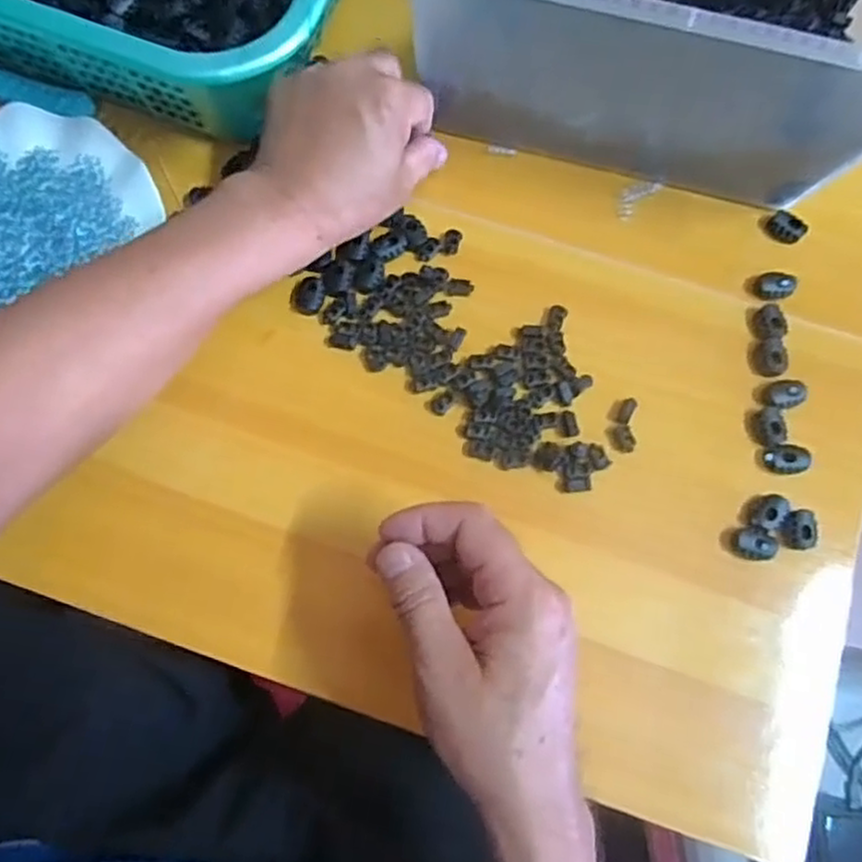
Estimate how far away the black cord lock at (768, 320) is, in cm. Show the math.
Endpoints: (748, 321), (787, 321)
True span ≈ 2.4 cm
Apparent span = 787 - 748 = 39 px
Focal length ≈ 730 px
Depth = focal length * true span / apparent span = 730 * 2.4 / 39 = 44.9 cm
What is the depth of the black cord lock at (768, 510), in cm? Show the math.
Endpoints: (745, 510), (790, 510)
True span ≈ 2.5 cm
Apparent span = 790 - 745 = 45 px
Depth = focal length * true span / apparent span = 730 * 2.5 / 45 = 40.6 cm
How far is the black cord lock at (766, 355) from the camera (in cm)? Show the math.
Endpoints: (748, 357), (788, 357)
True span ≈ 2.4 cm
Apparent span = 788 - 748 = 40 px
Depth = focal length * true span / apparent span = 730 * 2.4 / 40 = 43.8 cm
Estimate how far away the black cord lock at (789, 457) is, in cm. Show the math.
Endpoints: (760, 459), (811, 459)
True span ≈ 2.9 cm
Apparent span = 811 - 760 = 51 px
Depth = focal length * true span / apparent span = 730 * 2.9 / 51 = 41.5 cm
